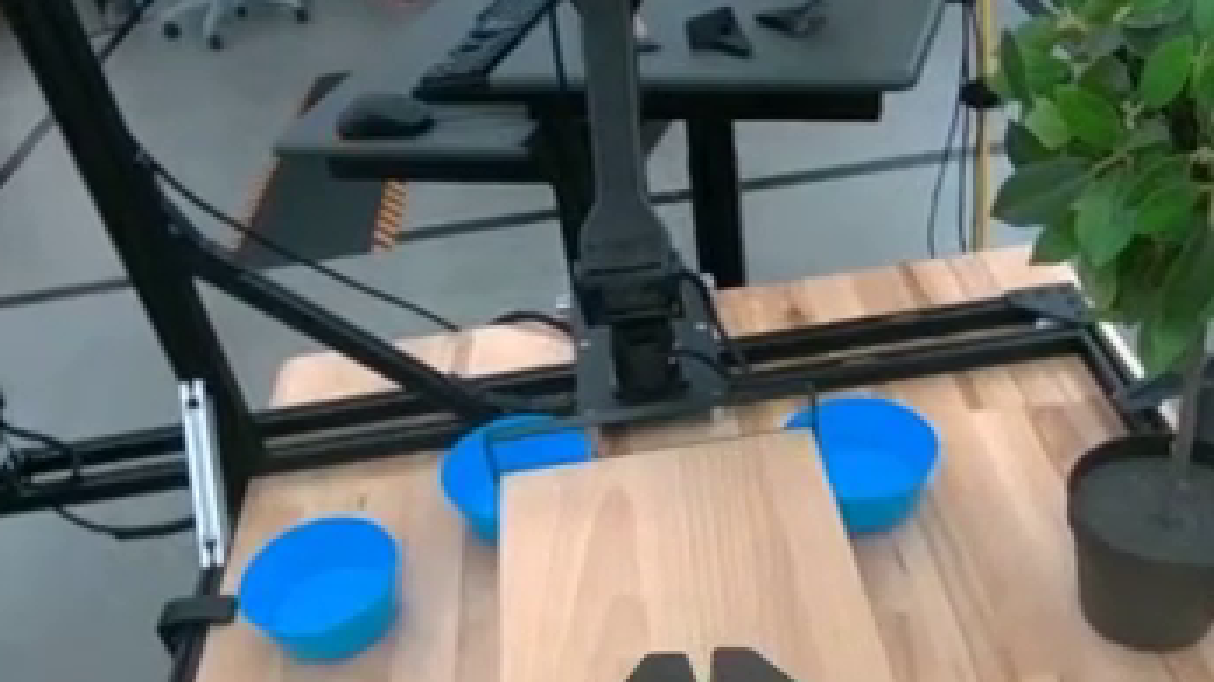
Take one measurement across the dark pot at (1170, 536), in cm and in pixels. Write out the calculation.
Actual span ≈ 10.9 cm
Edges: (1175, 473), (1175, 648)
Span in pixels = 648 − 473 = 175 px
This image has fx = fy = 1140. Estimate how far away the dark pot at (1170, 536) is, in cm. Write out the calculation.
Depth = focal length × actual span ÷ span in pixels = 1140 × 10.9 ÷ 175 = 71.0 cm
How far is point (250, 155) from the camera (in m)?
3.47
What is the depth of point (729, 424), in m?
0.96
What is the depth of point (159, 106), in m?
3.92
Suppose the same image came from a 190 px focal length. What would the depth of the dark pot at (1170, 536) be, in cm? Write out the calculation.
Depth = focal length × actual span ÷ span in pixels = 190 × 10.9 ÷ 175 = 11.8 cm
